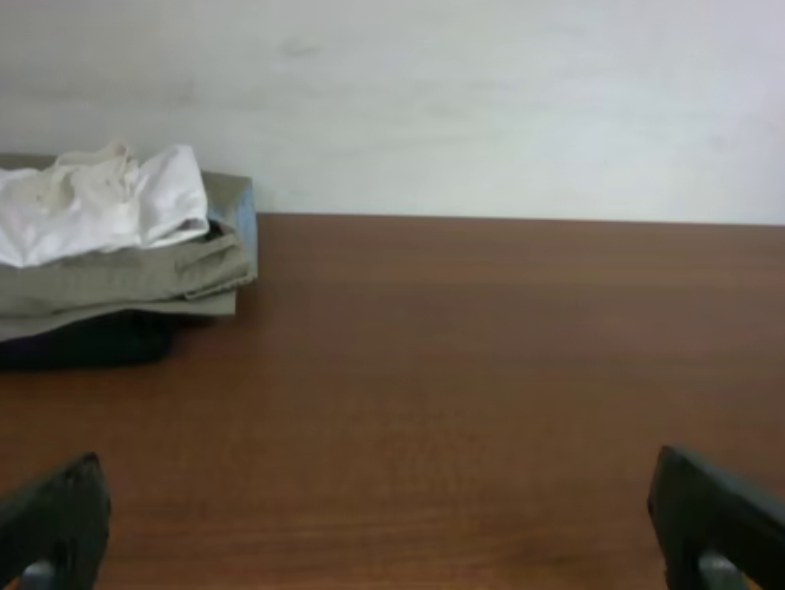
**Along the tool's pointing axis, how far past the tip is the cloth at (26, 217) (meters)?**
About 0.320 metres along the axis.

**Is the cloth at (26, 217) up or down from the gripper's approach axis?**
Shift down.

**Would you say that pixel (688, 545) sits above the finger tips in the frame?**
No.

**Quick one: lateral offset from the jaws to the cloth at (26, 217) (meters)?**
Just about 0.265 metres left.

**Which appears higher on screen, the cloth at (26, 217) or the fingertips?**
In the photo, the cloth at (26, 217) appears higher than the fingertips.

